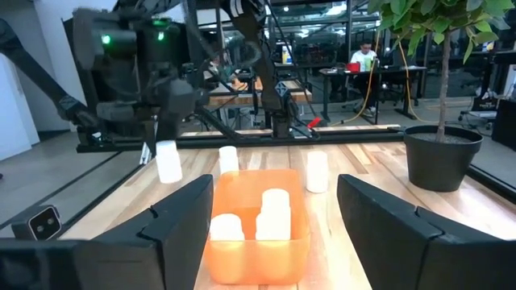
<question>Side of the orange basket at (250, 262) with respect to the end effector: left or right? Return JSON.</question>
<answer>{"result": "left"}</answer>
<question>Along the approach direction, how far is the orange basket at (250, 262) past the fingertips? Answer in centimeters. Return JSON.</question>
<answer>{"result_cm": 12.7}</answer>
<question>In the wrist-mounted camera's picture, how far above or below the tool's aim does the orange basket at (250, 262) appear? Answer in centimeters. Return JSON. Positive means down.</question>
<answer>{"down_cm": 16.5}</answer>
